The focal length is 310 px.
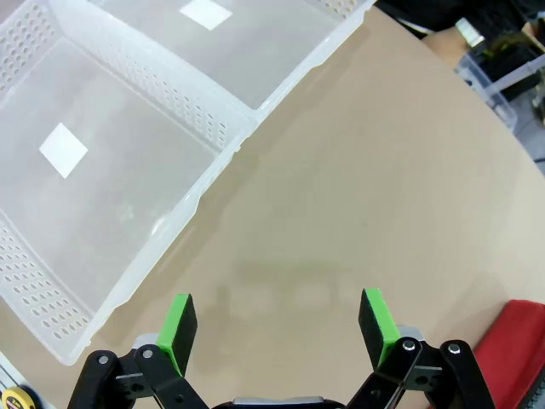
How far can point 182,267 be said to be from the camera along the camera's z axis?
25.1 cm

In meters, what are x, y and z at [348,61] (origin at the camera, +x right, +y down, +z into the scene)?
(0.083, -0.162, 0.306)

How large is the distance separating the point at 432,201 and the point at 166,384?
0.30 metres

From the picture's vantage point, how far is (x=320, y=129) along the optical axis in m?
0.29

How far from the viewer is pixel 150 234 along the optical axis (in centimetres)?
24.8

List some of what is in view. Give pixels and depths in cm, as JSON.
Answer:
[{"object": "pouch", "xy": [515, 342], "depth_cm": 23.9}]

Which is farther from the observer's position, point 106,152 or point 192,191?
point 106,152

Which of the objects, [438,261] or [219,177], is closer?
[219,177]

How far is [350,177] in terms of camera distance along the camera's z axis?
285 millimetres

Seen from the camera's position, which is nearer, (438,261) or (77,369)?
(77,369)

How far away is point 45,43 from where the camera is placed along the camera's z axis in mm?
246

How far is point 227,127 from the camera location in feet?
0.73

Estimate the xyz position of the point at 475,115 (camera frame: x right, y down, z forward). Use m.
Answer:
(0.262, -0.122, 0.327)

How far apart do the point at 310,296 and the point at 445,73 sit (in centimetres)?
32.1

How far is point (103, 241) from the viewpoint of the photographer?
241mm

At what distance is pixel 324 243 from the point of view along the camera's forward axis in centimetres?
27.2

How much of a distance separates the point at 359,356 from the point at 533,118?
5.969 feet

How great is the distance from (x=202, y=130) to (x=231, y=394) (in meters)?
0.23
